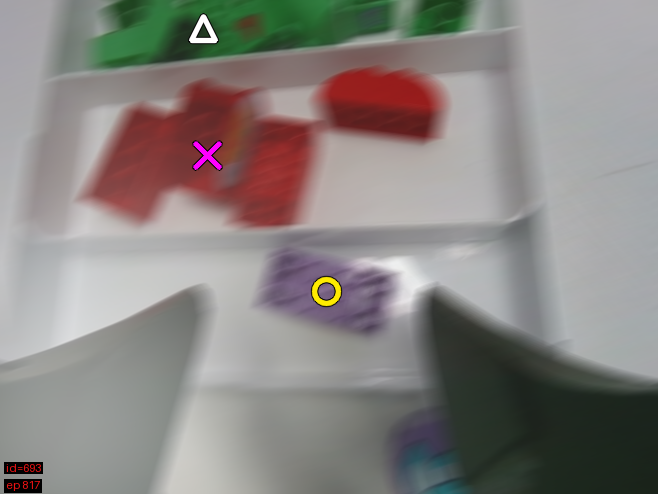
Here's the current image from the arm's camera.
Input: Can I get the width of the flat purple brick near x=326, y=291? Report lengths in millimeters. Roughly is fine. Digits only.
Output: 32
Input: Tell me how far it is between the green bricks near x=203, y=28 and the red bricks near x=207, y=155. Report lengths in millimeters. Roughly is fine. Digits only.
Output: 96
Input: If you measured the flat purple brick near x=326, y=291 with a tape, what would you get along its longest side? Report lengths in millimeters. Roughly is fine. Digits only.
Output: 63
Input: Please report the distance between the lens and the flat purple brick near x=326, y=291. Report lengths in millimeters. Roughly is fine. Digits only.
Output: 202
